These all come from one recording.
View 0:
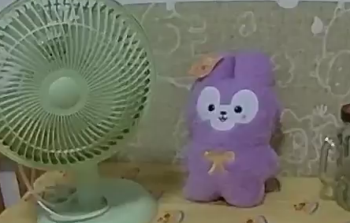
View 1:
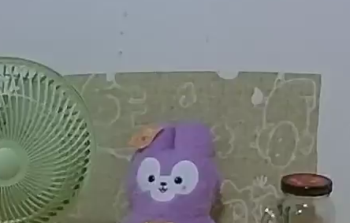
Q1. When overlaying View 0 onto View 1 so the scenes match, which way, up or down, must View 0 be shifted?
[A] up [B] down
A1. B

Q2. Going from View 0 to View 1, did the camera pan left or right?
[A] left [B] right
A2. B

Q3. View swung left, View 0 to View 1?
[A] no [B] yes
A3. A

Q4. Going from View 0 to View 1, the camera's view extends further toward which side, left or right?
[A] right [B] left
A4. A

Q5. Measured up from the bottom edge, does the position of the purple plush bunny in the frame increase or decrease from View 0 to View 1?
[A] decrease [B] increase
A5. A

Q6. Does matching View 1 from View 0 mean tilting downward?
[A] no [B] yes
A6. A

